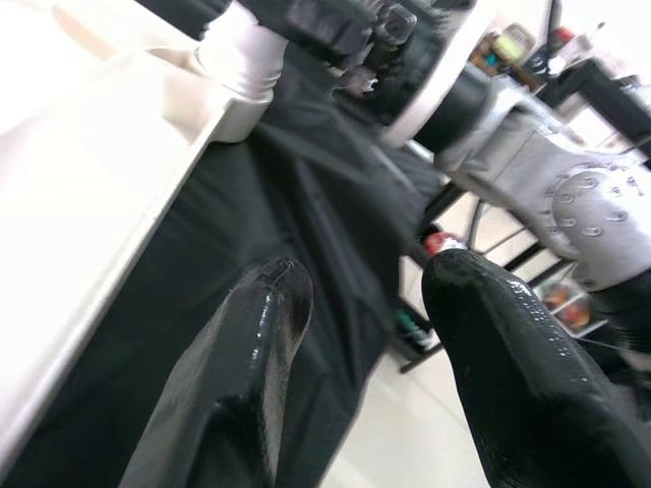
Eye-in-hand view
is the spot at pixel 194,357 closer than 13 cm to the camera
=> yep
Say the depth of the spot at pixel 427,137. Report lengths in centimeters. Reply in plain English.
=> The depth of the spot at pixel 427,137 is 19.6 cm.
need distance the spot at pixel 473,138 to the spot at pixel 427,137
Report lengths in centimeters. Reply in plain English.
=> The real-world distance between the spot at pixel 473,138 and the spot at pixel 427,137 is approximately 2.1 cm.
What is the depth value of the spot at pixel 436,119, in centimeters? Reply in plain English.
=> The camera sees the spot at pixel 436,119 at a depth of 18.6 cm.
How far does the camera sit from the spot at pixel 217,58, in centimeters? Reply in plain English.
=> The range from the camera to the spot at pixel 217,58 is 22.1 cm.
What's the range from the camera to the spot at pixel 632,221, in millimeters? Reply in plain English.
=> The distance from the camera to the spot at pixel 632,221 is 184 mm.
